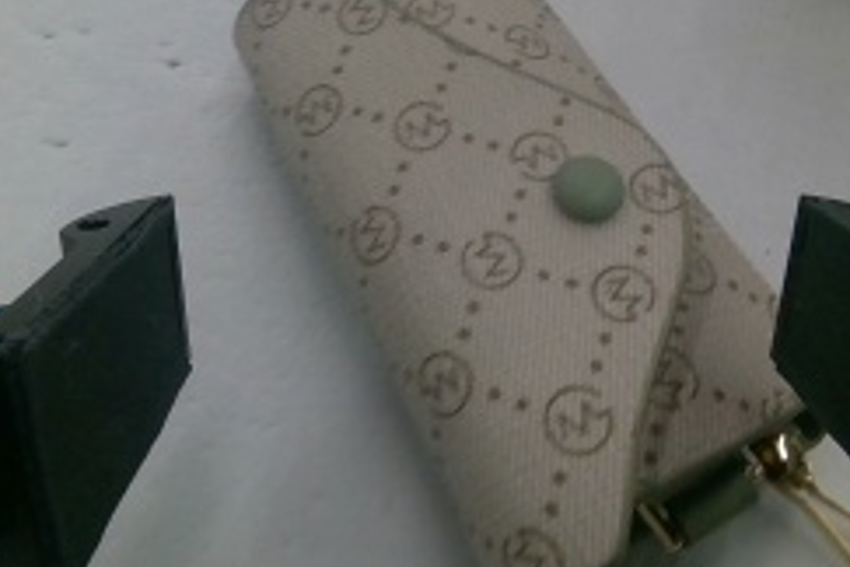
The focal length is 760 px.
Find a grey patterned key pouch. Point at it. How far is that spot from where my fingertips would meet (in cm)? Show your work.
Where the fingertips would meet: at (477, 281), depth: about 11.4 cm
Grey patterned key pouch: at (564, 299), depth: about 10.1 cm
Forward = object depth - fingertip depth = 10.1 - 11.4 = -1.3 cm
Right of the fingertips: about 1.0 cm
Down from the fingertips: about 0.2 cm
Total distance = sqrt(forward^2 + right^2 + down^2) = sqrt((-1.3)^2 + 1.0^2 + 0.2^2) = 1.7 cm
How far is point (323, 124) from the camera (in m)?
0.120
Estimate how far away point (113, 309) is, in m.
0.082
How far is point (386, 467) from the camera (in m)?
0.117
